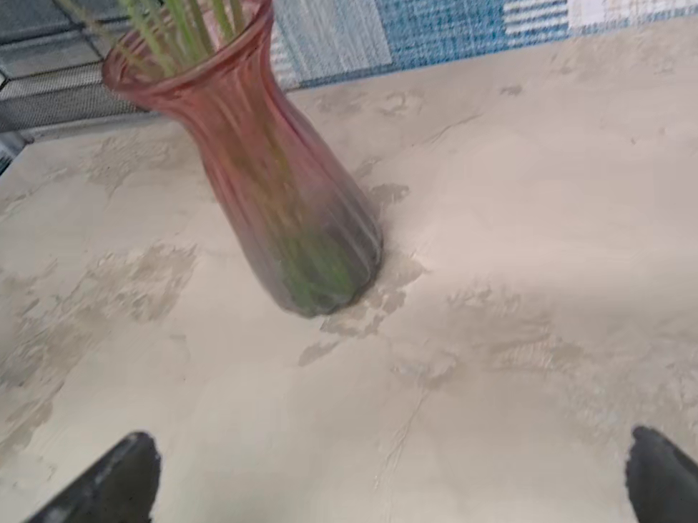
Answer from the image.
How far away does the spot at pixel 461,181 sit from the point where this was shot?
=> 42.4 centimetres.
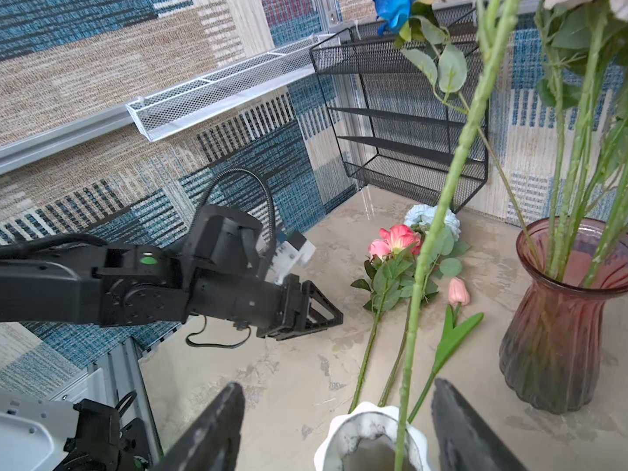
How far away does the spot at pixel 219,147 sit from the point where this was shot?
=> 68.9 centimetres.
